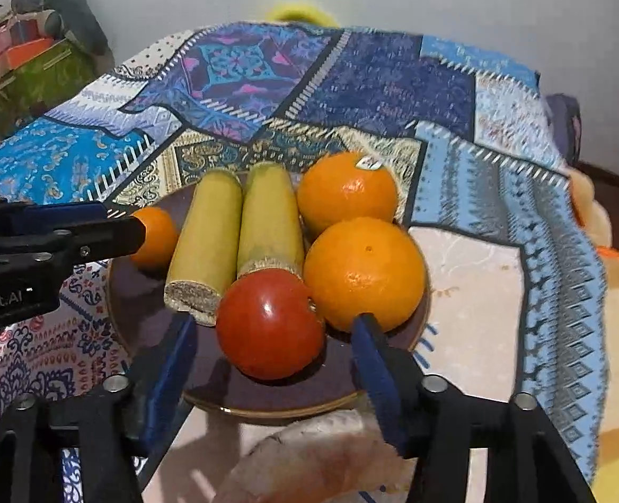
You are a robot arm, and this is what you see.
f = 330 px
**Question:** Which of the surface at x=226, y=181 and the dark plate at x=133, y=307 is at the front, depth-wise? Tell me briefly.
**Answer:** The nearer one is the dark plate at x=133, y=307.

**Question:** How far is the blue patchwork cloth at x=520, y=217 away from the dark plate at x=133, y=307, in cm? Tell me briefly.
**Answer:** Roughly 28.7 centimetres in a straight line.

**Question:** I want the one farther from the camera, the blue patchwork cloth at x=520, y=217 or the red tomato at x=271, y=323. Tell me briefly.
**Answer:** That's the blue patchwork cloth.

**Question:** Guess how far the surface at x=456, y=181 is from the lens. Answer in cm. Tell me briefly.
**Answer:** 27.2 centimetres from the camera.

